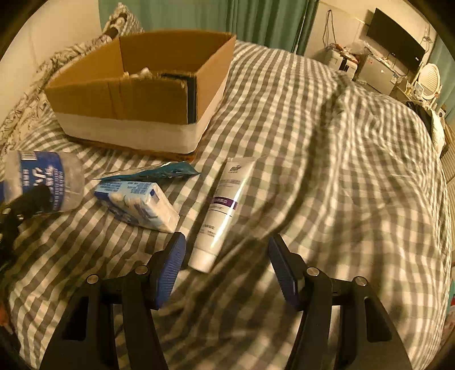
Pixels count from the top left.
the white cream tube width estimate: 2 cm.
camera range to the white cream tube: 15 cm.
